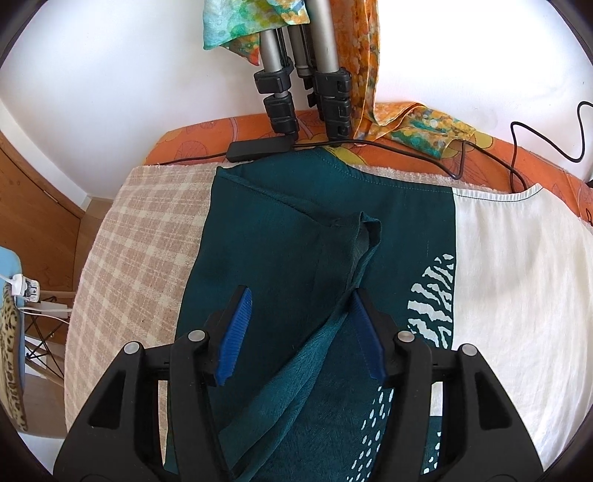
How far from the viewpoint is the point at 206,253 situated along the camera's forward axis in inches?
6.79

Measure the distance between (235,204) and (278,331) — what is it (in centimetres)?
10.7

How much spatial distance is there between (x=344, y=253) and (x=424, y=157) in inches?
4.92

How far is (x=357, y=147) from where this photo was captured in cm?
19.4

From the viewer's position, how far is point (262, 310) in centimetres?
14.2

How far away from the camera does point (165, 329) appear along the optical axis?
0.510ft

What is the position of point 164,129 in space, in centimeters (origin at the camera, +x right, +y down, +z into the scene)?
(-22.3, -17.5, 30.2)

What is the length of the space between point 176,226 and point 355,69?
0.692 ft

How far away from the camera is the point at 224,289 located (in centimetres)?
15.4

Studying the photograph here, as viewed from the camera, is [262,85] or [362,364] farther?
[262,85]

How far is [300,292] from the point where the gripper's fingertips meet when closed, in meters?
0.01

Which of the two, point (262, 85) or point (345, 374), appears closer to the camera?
point (345, 374)

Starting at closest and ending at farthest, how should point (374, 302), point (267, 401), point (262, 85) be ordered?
point (267, 401), point (374, 302), point (262, 85)

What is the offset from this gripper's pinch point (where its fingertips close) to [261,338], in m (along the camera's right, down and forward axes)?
(-0.025, 0.029, 0.006)

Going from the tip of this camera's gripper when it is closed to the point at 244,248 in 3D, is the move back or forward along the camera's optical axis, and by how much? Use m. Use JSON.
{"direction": "forward", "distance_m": 0.035}

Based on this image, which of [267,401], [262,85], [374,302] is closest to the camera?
[267,401]

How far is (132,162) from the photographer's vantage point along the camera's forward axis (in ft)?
1.36

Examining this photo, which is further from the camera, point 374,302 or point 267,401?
point 374,302

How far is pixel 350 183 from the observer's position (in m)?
0.17

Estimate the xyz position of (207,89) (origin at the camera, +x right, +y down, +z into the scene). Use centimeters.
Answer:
(-11.8, -18.7, 23.4)

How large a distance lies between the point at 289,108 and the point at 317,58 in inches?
2.38

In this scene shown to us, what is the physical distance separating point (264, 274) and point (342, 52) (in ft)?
0.60

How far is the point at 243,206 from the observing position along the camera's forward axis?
18.1cm

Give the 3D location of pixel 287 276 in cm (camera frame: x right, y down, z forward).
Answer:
(-0.7, 2.7, 14.8)

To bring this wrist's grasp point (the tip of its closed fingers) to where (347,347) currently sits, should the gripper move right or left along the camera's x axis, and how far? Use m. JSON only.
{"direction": "right", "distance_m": 0.026}

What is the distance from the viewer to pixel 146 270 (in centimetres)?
18.6

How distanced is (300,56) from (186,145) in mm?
201
